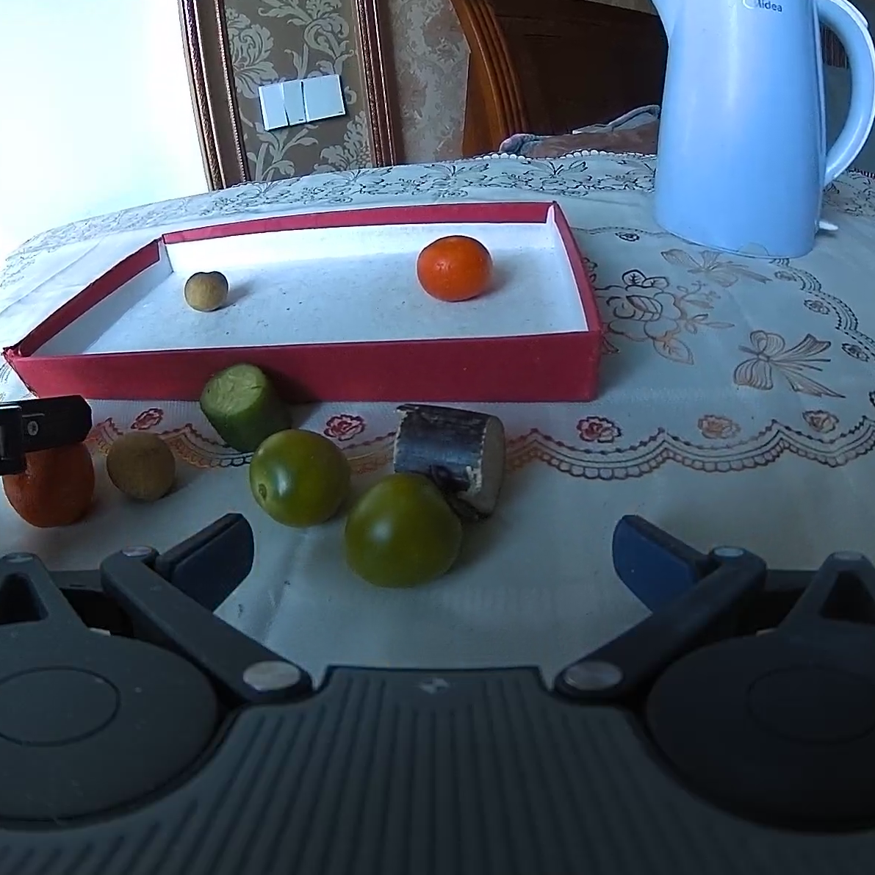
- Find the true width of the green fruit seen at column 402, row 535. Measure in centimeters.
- Approximately 3.3 cm.
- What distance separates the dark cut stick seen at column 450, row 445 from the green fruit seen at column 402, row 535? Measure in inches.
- The distance is about 1.4 in.
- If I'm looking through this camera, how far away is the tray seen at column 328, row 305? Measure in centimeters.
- I'd estimate 32.5 cm.
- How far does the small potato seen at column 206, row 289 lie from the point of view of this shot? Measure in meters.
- Approximately 0.327 m.
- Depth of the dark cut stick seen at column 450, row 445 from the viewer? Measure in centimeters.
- The depth is 17.0 cm.
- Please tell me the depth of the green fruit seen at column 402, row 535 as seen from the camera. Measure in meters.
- That's 0.146 m.
